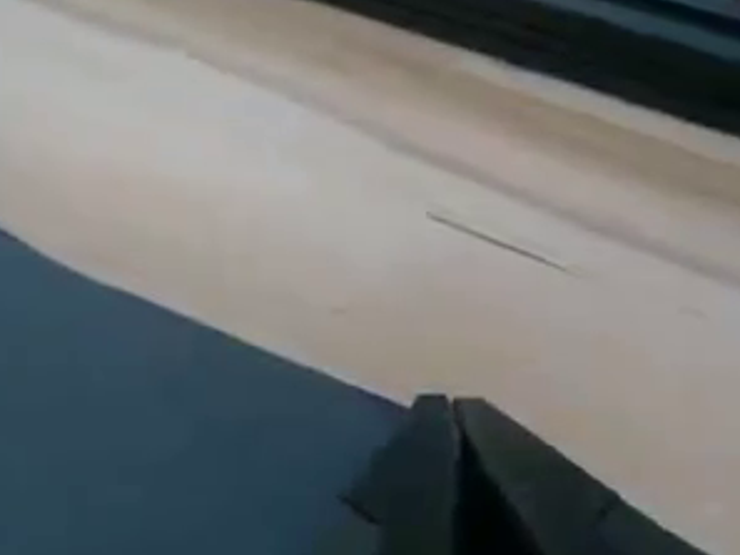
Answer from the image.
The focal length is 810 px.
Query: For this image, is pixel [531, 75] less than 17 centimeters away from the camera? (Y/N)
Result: N.
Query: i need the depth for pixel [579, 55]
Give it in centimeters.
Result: 21.0
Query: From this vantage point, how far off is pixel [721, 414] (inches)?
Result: 6.3
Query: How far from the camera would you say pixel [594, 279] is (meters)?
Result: 0.179
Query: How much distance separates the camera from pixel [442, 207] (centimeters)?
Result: 19.2
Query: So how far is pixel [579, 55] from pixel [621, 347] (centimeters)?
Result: 8.3
